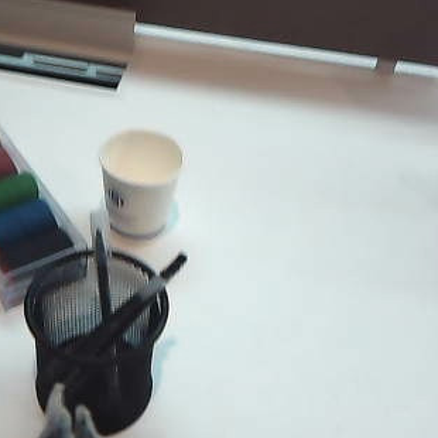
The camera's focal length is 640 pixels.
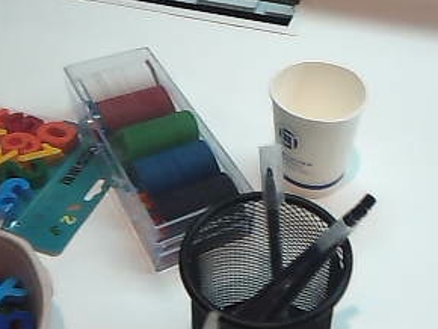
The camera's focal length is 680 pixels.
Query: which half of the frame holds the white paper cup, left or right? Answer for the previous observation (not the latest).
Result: left
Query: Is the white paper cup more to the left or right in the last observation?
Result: right
